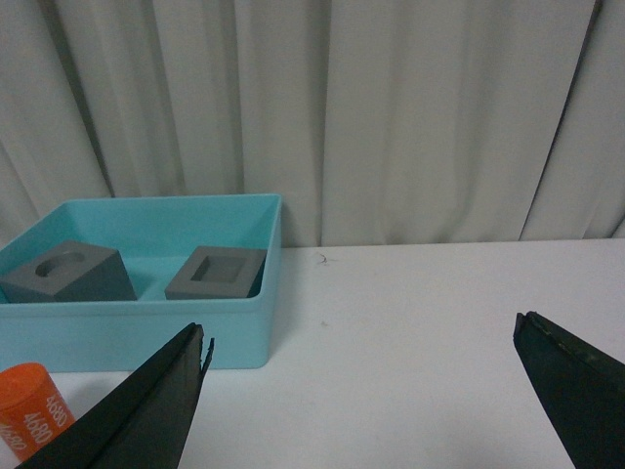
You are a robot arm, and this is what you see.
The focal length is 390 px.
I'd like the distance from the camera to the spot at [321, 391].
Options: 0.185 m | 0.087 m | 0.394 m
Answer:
0.394 m
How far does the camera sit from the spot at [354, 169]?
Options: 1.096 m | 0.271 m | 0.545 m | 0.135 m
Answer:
0.545 m
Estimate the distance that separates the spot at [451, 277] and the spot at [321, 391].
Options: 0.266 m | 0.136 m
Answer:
0.266 m
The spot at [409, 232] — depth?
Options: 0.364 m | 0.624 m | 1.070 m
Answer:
0.624 m
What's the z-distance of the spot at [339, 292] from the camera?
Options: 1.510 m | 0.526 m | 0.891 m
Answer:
0.526 m
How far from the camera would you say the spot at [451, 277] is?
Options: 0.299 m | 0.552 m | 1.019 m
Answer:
0.552 m
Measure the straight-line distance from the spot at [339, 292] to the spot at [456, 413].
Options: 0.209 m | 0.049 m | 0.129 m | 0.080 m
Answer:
0.209 m
